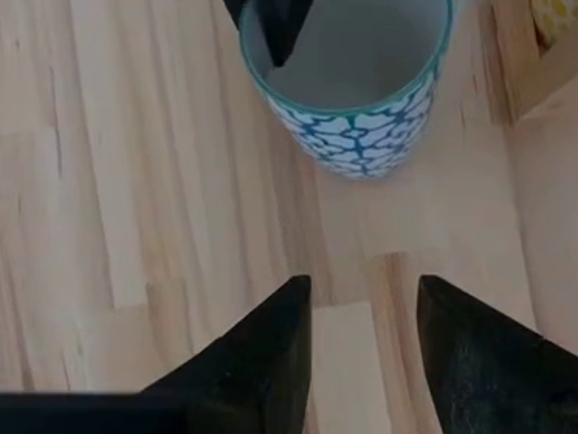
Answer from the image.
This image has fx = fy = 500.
1. The spot at pixel column 65, row 14 and the spot at pixel column 231, row 358: which of them is farther from the lens? Tell me briefly.
Farther: the spot at pixel column 65, row 14
2. So how far away from us is the spot at pixel column 268, row 140 in this picture? (Unit: centimeters) Tell me briefly.
The camera is 31.5 cm from the spot at pixel column 268, row 140.
3. distance from camera to the spot at pixel column 279, row 62? (Unit: centimeters) Tell me briefly.
Approximately 21.7 cm.
4. Kindly provide the distance between the spot at pixel column 231, row 358 and the spot at pixel column 11, row 93. (Unit: centimeters) Tell me briefly.
Close to 34.6 cm.
5. Give me the direct distance from the spot at pixel column 299, row 272 to the spot at pixel column 65, row 14. (Unit: centimeters) Tell me briefly.
Estimated: 23.2 cm.
6. What depth would a depth sensor at the camera report for the spot at pixel column 299, row 272? (Unit: centimeters) Tell me briefly.
It's 30.8 cm away.
